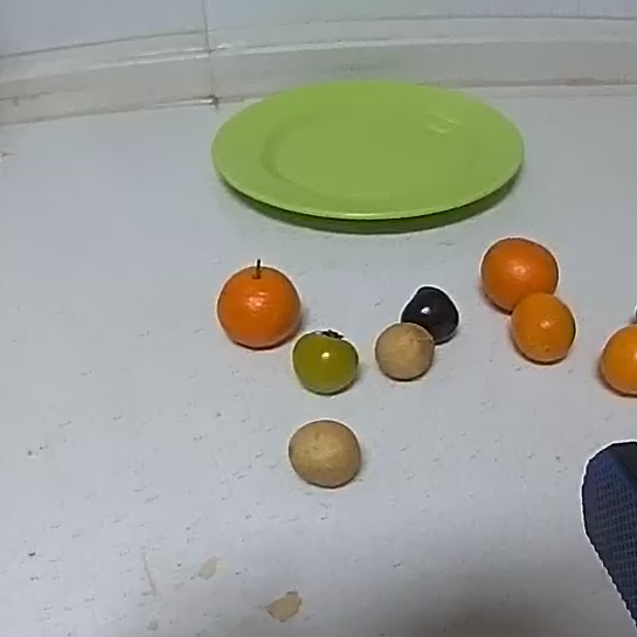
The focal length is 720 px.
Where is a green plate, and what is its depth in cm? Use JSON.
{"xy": [331, 149], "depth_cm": 52.0}
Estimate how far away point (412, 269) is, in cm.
39.9
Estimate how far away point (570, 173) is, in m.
0.48
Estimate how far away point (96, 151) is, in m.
0.56
